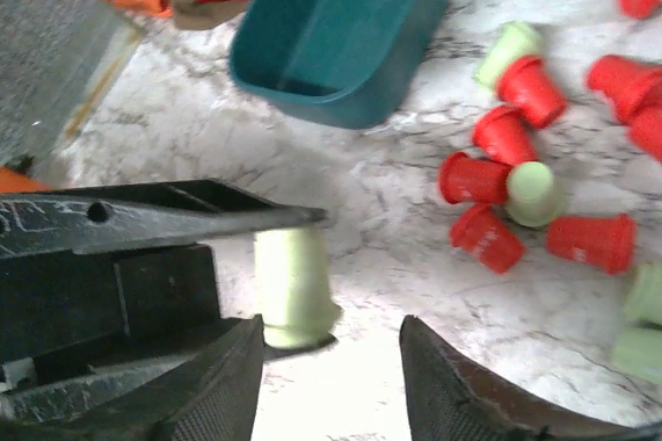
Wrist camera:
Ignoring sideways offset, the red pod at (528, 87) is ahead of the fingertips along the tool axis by 20.7 cm.
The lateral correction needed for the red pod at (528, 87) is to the right.
